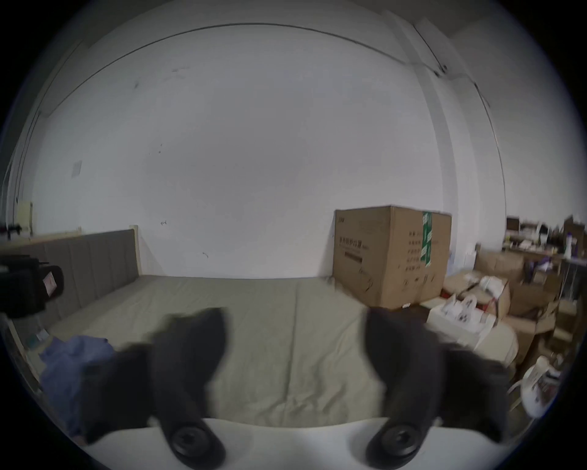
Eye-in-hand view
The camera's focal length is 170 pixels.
> Estimate the camera's range to the point at (310, 141). Round it.
46in
> Estimate the camera's range to the point at (434, 200). Round it.
57in
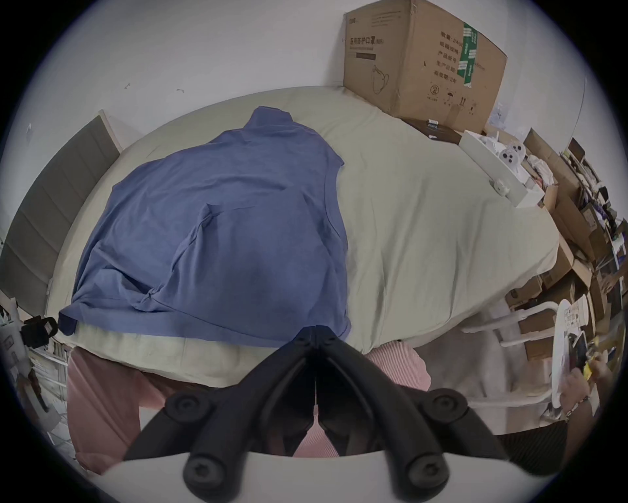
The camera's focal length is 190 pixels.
> Estimate the camera's range to the point at (246, 265). Round it.
8in
> Estimate the camera's range to the point at (329, 344). Round it.
3in
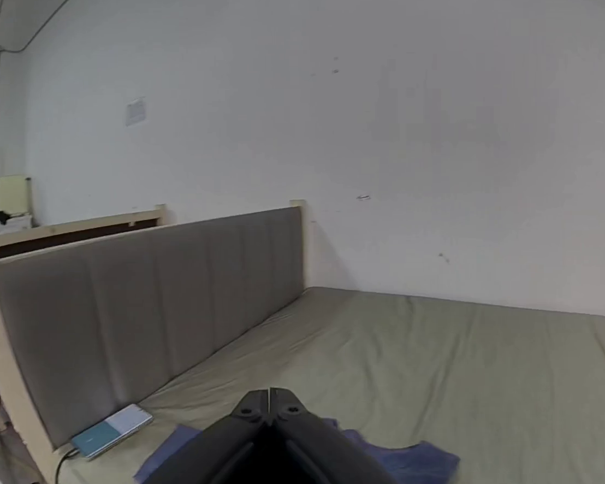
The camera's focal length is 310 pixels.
> Estimate the camera's range to the point at (130, 228). Round it.
59in
> Estimate the camera's range to the point at (343, 117). Round it.
48in
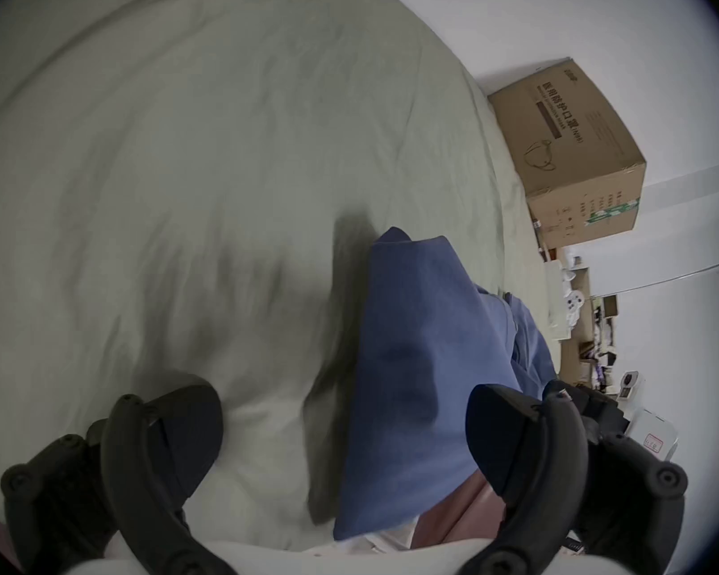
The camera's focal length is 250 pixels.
> Estimate the camera's range to the point at (321, 358). Round it.
5in
> Estimate the camera's range to the point at (214, 261). Round it.
3in
